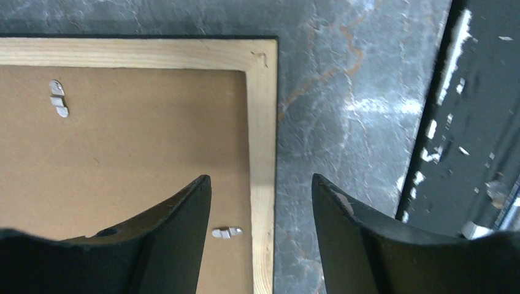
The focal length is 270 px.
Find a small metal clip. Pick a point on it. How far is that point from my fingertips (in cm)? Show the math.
Where the fingertips would meet: at (260, 181), depth ≈ 14.9 cm
Small metal clip: at (56, 89), depth ≈ 16.1 cm
Forward = object depth − fingertip depth = 16.1 − 14.9 = 1.2 cm
Right of the fingertips ≈ -12.5 cm
Down from the fingertips ≈ -5.5 cm
Total distance = √(forward² + right² + down²) = √(1.2² + (-12.5)² + (-5.5)²) = 13.7 cm
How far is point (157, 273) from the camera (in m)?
0.07
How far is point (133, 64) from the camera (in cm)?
13.8
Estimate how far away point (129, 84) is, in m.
0.15
